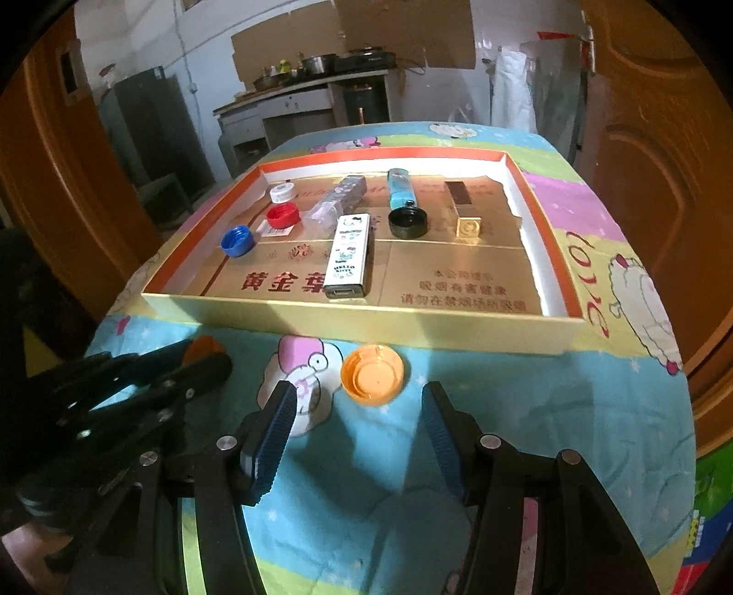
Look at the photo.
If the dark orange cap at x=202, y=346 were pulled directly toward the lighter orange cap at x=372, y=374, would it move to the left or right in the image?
Right.

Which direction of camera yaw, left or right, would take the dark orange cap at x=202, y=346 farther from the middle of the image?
Right.

